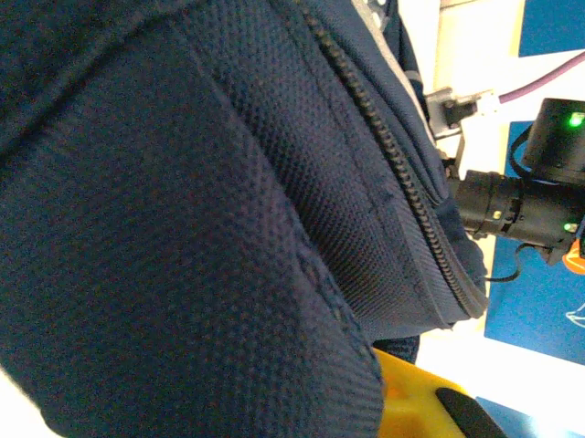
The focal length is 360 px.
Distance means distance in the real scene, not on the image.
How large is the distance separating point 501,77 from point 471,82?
49mm

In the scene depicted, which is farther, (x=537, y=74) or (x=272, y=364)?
(x=537, y=74)

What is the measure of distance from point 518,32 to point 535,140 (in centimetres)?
45.6

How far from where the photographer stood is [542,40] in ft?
1.959

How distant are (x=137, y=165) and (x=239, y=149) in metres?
0.017

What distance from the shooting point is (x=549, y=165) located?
287 mm

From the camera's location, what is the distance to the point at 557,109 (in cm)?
27.5

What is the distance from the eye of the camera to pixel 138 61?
5.6 cm

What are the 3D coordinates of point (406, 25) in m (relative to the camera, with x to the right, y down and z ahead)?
(0.171, -0.293, 0.539)

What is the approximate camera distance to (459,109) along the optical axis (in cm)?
29.4

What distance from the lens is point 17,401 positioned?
19.6 centimetres

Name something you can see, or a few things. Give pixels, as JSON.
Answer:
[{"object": "zipper", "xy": [402, 182]}]

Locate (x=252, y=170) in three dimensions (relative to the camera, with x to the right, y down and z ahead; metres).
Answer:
(-0.006, -0.008, 0.057)

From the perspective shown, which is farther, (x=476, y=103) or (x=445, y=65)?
(x=445, y=65)

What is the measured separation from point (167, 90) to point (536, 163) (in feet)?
1.059

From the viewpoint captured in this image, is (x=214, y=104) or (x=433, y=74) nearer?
(x=214, y=104)

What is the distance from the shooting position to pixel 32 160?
0.186 ft

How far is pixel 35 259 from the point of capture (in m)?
0.057
